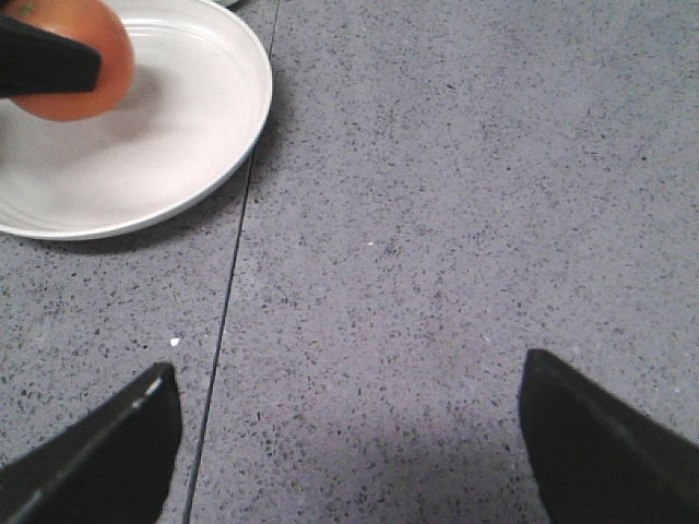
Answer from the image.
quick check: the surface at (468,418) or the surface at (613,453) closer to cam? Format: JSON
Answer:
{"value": "surface at (613,453)"}
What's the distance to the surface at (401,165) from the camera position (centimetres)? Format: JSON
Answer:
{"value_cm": 31.3}
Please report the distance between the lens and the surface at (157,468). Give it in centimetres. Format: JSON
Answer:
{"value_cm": 9.9}
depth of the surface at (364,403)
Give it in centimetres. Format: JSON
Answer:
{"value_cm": 24.0}
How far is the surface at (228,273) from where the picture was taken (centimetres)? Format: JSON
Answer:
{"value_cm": 27.6}
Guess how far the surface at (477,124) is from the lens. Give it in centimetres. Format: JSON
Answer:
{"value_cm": 32.9}
